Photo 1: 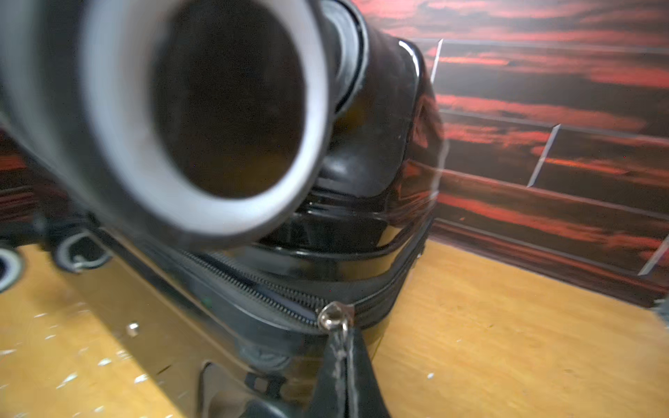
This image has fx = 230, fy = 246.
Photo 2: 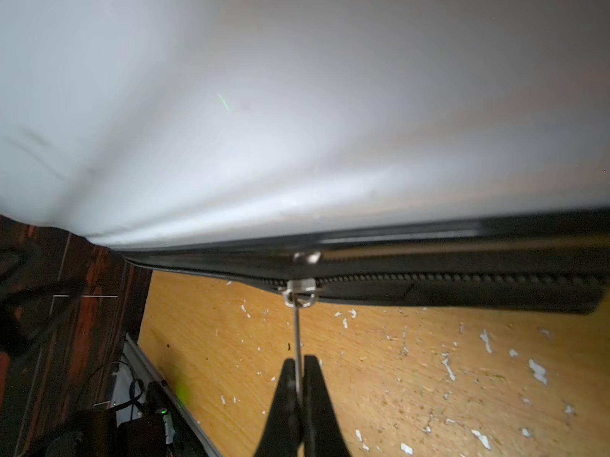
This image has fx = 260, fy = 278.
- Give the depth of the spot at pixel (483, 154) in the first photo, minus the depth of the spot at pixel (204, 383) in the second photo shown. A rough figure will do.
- 119mm.
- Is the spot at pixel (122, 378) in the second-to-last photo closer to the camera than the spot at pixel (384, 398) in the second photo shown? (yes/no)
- No.
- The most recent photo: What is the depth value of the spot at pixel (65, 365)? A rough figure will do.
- 517mm.
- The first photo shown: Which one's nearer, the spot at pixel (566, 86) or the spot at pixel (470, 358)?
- The spot at pixel (470, 358).
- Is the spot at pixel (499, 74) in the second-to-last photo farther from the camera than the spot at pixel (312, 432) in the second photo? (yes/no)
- Yes.
